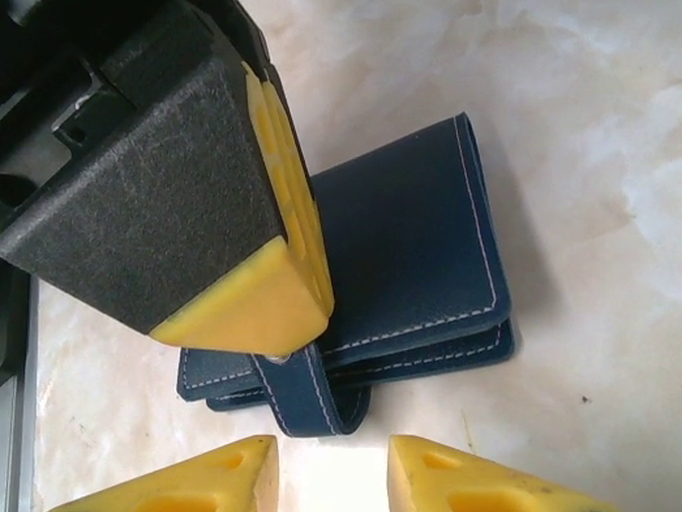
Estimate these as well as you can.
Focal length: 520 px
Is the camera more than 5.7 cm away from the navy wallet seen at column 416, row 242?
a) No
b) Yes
b
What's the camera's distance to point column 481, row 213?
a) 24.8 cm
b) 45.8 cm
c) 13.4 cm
c
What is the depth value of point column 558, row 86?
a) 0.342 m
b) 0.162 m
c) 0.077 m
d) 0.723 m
b
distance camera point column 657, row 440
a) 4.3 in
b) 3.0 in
a
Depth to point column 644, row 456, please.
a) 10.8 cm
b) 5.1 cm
a
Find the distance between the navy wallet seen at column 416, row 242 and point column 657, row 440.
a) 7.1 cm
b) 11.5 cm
a
